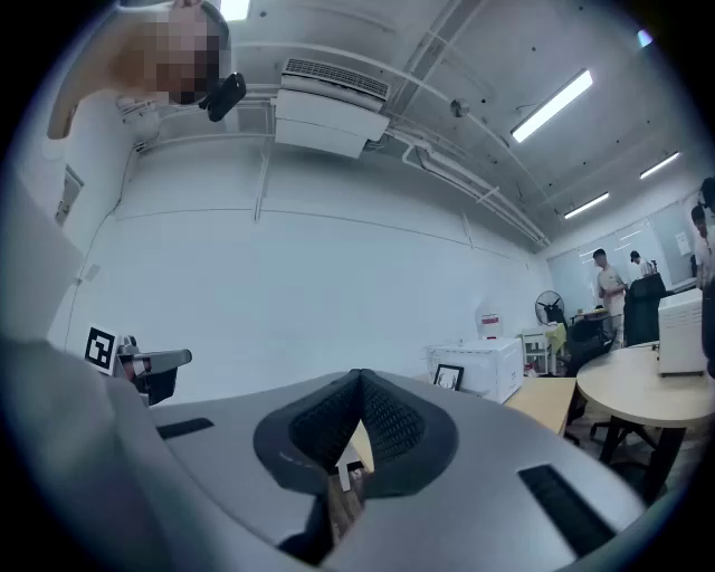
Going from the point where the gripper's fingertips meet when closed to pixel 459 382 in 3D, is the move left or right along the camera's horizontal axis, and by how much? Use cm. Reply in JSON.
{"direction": "right", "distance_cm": 45.6}

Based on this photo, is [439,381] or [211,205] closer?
[439,381]

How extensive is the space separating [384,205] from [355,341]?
4.719 feet

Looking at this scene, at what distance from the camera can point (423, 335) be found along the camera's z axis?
4.907ft

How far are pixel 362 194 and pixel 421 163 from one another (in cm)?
76.7

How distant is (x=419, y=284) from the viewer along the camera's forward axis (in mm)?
1620

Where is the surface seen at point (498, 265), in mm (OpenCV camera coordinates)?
(2344, -382, 2399)

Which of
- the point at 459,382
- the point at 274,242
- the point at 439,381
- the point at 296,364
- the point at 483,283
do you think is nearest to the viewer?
the point at 459,382

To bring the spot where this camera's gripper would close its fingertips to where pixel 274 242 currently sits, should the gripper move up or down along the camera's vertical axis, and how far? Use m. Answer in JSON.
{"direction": "up", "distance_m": 0.405}

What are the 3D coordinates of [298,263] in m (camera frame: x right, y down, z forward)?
(-0.482, -0.191, 1.253)

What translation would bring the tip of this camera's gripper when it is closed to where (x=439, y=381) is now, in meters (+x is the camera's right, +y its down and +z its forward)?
(0.405, 0.423, 0.641)

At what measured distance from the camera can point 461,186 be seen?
70.92 inches

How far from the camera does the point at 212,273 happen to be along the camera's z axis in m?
0.998

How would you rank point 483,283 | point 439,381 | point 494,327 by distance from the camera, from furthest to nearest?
point 483,283 → point 494,327 → point 439,381

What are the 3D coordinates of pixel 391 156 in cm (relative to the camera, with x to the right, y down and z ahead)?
(41.0, -176.9, 192.9)

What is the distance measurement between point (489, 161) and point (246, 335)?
14.141 feet

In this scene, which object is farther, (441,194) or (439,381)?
(441,194)

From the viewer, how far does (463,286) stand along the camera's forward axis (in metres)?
1.871

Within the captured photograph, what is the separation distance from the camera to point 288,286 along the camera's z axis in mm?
1185

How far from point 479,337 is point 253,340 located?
2.334 metres

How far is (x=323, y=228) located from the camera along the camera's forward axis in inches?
55.18

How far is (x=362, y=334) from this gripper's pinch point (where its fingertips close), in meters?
1.227

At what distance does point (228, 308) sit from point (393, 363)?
4.362ft

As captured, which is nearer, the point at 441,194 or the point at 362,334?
the point at 362,334

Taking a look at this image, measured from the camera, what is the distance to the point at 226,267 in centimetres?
104.4

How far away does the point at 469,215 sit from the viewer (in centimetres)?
241.8

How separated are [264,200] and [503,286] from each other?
343.2 cm
